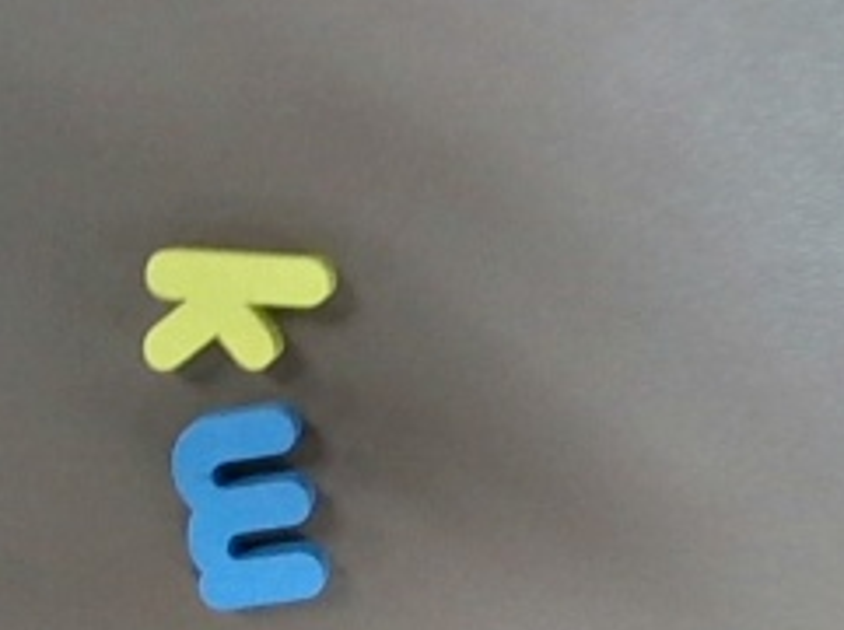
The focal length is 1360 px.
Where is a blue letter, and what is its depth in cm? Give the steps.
Pixel: (253, 565)
Endpoints: (230, 409), (266, 602)
Apparent size = √((266 − 230)² + (602 − 409)²) = 196 px
Real size ≈ 3.7 cm
Depth = focal length × real size / apparent size = 1360 × 3.7 / 196 = 25.7 cm
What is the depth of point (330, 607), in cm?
25.9
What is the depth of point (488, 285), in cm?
24.7
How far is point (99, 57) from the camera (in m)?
0.248
